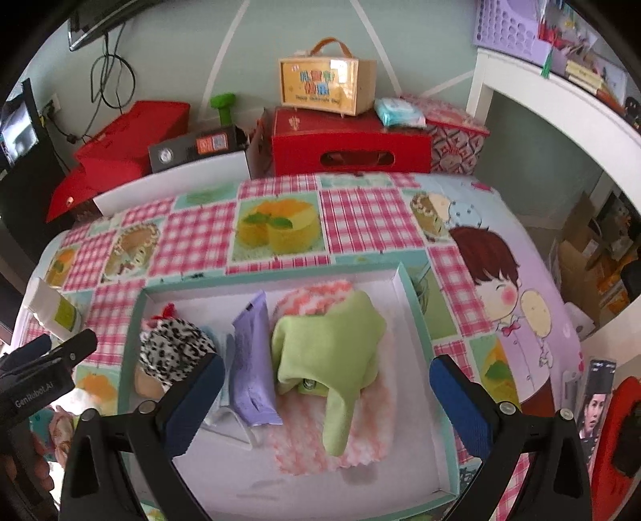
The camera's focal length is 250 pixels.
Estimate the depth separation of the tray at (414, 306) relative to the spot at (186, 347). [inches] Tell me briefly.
The tray at (414, 306) is farther by 2.0 in.
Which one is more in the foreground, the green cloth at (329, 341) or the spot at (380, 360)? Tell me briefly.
The green cloth at (329, 341) is the nearer one.
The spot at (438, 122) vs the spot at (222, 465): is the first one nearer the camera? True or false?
False
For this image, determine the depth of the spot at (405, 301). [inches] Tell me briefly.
I'd say 9.3 in.
